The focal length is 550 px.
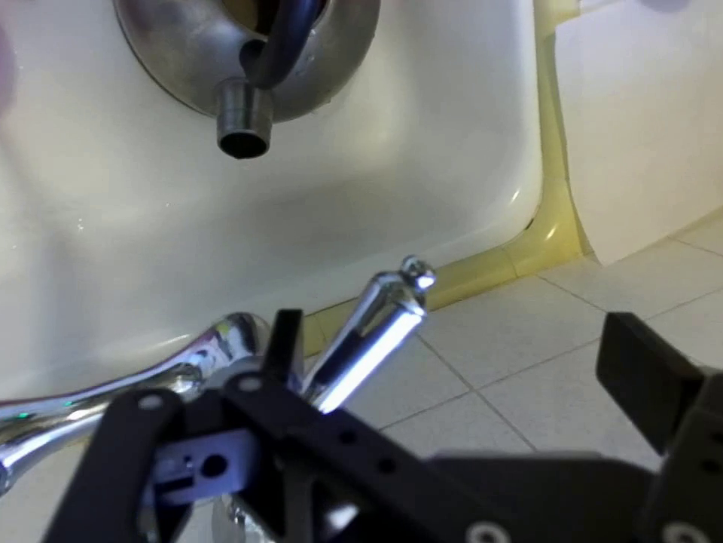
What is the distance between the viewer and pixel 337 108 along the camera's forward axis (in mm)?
496

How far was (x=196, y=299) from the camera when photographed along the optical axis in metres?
0.40

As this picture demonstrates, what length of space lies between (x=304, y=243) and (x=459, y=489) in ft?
1.29

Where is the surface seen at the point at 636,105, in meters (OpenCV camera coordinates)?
(0.197, -0.119, 0.404)

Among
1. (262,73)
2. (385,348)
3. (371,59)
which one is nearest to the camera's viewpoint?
(385,348)

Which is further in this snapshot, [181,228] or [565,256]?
[181,228]

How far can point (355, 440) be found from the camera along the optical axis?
0.09 m

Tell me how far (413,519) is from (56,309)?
16.36 inches

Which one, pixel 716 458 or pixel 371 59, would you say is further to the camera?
pixel 371 59

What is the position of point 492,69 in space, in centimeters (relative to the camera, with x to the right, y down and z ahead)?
(9.6, -14.8, 41.0)

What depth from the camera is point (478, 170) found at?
1.483 ft

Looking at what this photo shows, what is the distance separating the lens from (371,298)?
165 mm

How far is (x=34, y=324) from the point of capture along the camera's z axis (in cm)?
39.8

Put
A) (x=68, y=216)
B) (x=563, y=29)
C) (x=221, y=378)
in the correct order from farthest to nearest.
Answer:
(x=68, y=216) → (x=563, y=29) → (x=221, y=378)

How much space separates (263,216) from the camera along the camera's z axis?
1.643 ft

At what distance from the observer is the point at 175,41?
0.36 m

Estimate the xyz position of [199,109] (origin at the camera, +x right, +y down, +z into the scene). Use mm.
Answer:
(-120, -119, 406)

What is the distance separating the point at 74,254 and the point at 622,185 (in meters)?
0.44

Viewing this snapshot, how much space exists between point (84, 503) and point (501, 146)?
0.40 m

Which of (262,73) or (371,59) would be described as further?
(371,59)

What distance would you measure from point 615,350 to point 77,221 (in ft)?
1.41

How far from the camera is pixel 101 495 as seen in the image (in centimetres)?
8.3

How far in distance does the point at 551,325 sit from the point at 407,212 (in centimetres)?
16.0
